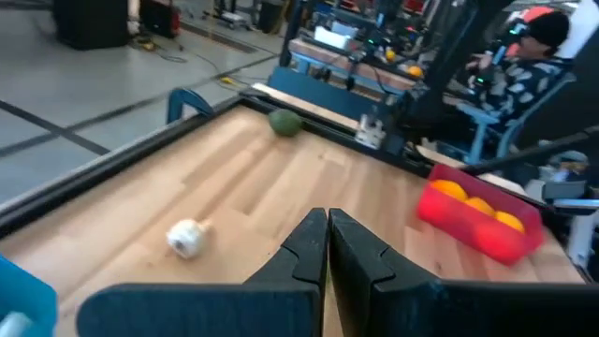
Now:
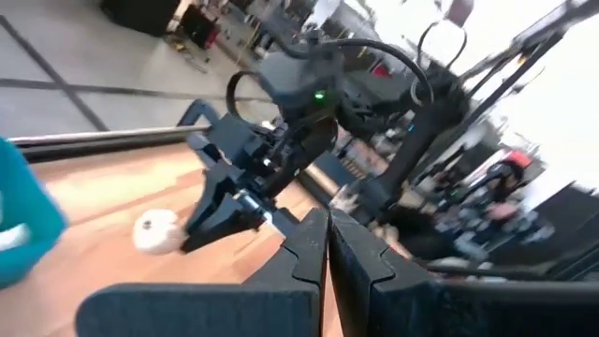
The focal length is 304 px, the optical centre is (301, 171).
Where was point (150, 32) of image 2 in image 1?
[115, 44]
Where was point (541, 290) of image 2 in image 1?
on the gripper
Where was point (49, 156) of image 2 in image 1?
[32, 216]
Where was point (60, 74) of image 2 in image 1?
[51, 121]
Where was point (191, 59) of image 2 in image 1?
[166, 53]
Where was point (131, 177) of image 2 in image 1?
[132, 201]
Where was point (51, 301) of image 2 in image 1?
out of view
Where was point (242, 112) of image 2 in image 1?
[235, 84]
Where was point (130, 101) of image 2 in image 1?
[127, 119]
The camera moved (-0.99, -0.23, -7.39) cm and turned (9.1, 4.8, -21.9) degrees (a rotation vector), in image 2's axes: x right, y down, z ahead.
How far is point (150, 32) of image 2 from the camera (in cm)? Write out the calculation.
In image 1: (115, 44)
Lens distortion: small
With the camera's turn undone = (115, 44) rotated by (-9.1, -4.8, 21.9) degrees = (145, 30)
Disparity in x = 145 - 150 = -5 px, too small to triangulate
Depth by eye ≈ 339.7 cm
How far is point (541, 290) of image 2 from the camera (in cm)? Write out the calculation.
In image 1: it moves with the camera, so can't triangulate
Depth by eye ≈ 3.5 cm
